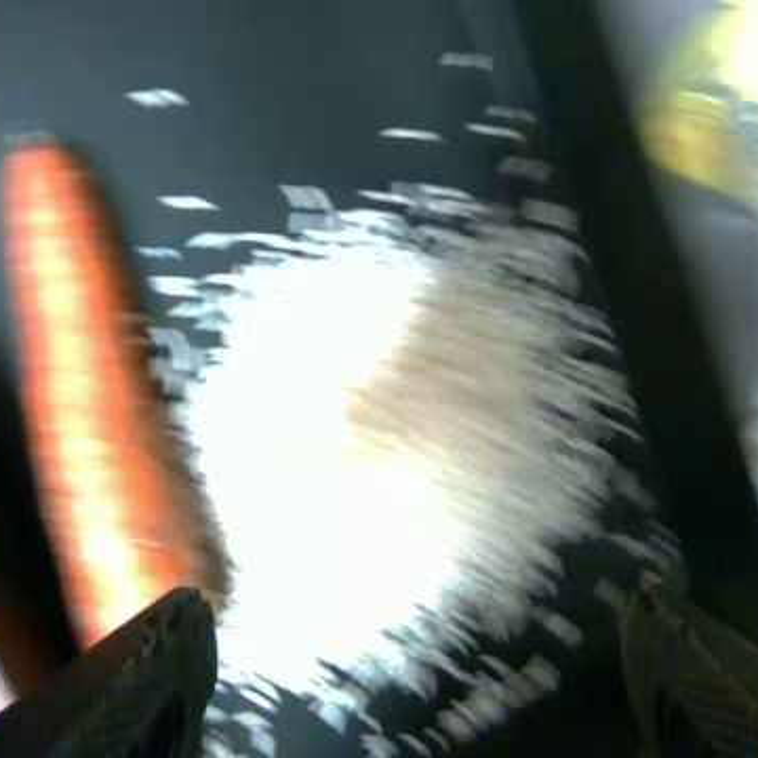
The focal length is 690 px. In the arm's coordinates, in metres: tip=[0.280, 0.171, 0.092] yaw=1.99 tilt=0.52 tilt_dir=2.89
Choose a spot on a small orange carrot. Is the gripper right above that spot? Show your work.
Small orange carrot: pixel (116, 491)
Going straight down, the gripper lands at: (287, 482)
Gap right in the picture ≈ -0.043 m
Gap up in the picture ≈ 0.004 m
Picture right, in the arm's axes = (cos(yaw), sin(yaw)) = (cos(1.99), sin(1.99)) = (-0.407, 0.913)
Picture up, in the arm's axes = (-sin(yaw), cos(yaw)) = (-0.913, -0.407)
Move = gap right · picture right + gap up · picture up = -0.043 · (-0.407, 0.913) + 0.004 · (-0.913, -0.407) = (0.014, -0.041) m
Goal = tip + move = (0.280, 0.171) + (0.014, -0.041) = (0.294, 0.130) m
Length of the move = √(0.014² + (-0.041)²) = 0.043 m
Lined up (within 0.02 m)? 0.043 ≥ 0.02, so no
